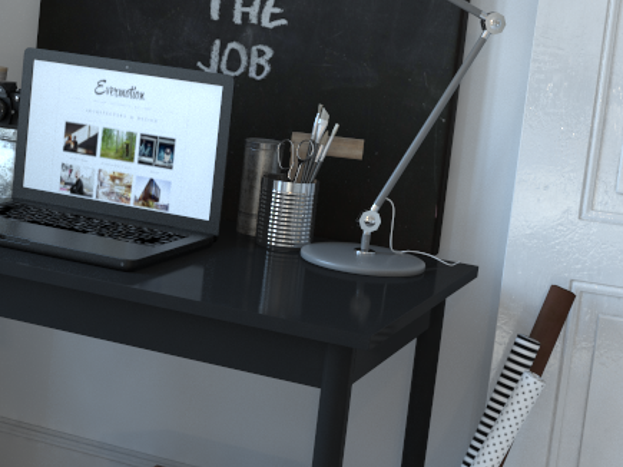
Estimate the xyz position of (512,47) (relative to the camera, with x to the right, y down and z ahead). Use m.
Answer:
(0.39, -0.36, 2.47)

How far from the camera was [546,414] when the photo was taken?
7.79 ft

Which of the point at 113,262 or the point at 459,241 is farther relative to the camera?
the point at 459,241

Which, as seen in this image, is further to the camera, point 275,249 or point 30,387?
point 30,387

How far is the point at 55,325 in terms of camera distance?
2069mm

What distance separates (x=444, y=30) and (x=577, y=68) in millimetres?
305

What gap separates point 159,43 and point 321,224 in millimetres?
520

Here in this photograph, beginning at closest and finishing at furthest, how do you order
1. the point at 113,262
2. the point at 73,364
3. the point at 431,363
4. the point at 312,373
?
the point at 312,373
the point at 113,262
the point at 431,363
the point at 73,364

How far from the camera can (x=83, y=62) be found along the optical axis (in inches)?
93.4

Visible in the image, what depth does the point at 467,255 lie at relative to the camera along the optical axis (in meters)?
2.55

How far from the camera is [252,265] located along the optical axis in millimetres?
2194

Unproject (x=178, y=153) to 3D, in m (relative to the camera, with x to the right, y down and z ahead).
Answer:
(-0.24, -0.15, 2.33)

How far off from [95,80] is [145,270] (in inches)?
18.8

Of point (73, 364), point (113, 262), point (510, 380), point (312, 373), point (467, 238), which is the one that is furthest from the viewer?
point (73, 364)

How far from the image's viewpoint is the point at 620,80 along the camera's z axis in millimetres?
2259

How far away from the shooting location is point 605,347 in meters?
2.33

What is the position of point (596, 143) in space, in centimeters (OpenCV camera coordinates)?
(51, -16, 228)

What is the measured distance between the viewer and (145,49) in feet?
8.82

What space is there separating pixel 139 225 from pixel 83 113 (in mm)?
247

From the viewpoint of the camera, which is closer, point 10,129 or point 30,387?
point 10,129

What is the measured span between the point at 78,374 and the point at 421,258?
0.93 metres

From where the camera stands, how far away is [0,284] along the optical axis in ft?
6.87

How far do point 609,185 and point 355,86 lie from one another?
1.80 ft
